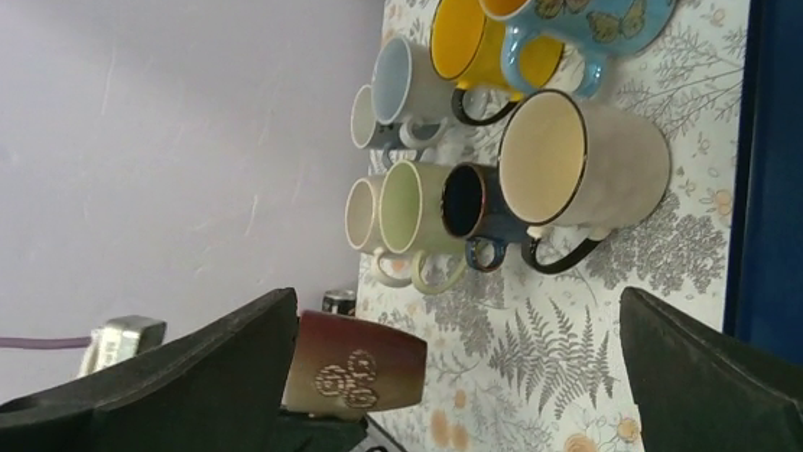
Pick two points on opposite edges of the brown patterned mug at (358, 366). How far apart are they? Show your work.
True size ≈ 6.3 cm
Edges: (348, 418), (367, 322)
Size in pixels = sqrt((367 - 348)^2 + (418 - 322)^2) = 98 px
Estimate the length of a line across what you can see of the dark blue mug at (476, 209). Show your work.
True size ≈ 8.5 cm
Edges: (455, 168), (503, 260)
Size in pixels = sqrt((503 - 455)^2 + (260 - 168)^2) = 104 px
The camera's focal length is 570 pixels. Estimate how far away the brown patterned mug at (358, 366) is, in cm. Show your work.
Distance from the camera = focal length * true size / size in pixels = 570 * 6.3 / 98 = 36.6 cm
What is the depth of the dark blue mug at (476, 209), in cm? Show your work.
Distance from the camera = focal length * true size / size in pixels = 570 * 8.5 / 104 = 46.6 cm
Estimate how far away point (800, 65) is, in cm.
31.4
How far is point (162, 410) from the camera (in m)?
0.084
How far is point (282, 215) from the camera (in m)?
0.809
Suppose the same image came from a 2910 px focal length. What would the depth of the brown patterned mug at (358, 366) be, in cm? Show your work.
Distance from the camera = focal length * true size / size in pixels = 2910 * 6.3 / 98 = 187.1 cm
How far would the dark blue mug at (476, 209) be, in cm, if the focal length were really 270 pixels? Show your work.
Distance from the camera = focal length * true size / size in pixels = 270 * 8.5 / 104 = 22.1 cm
